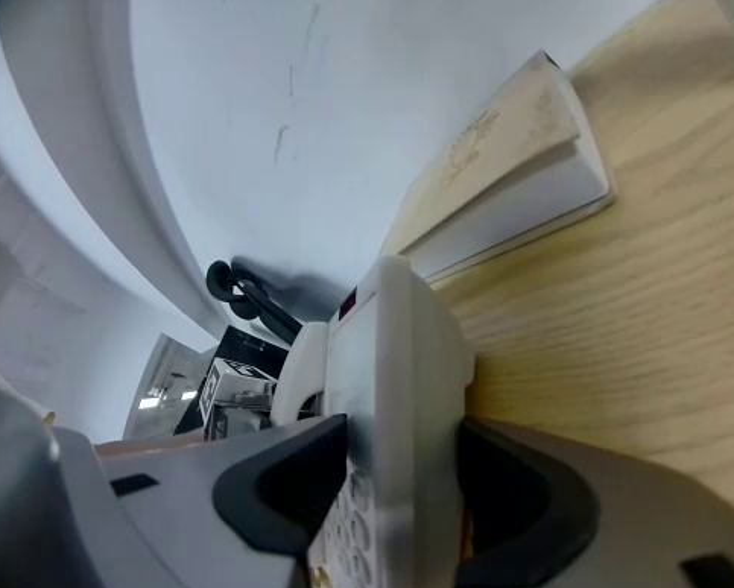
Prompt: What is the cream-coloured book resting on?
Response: The book is resting on a light wooden surface.

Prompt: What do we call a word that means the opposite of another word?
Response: A word with the opposite meaning is called an antonym.

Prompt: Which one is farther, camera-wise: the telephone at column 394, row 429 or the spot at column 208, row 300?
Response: the spot at column 208, row 300

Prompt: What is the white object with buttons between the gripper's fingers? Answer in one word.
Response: Telephone

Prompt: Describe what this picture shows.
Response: A gripper with dark fingertips is around a white telephone on a wooden surface, with a book and some other items near a pale wall.

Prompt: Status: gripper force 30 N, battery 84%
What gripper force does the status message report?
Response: The reported gripper force is 30 N.

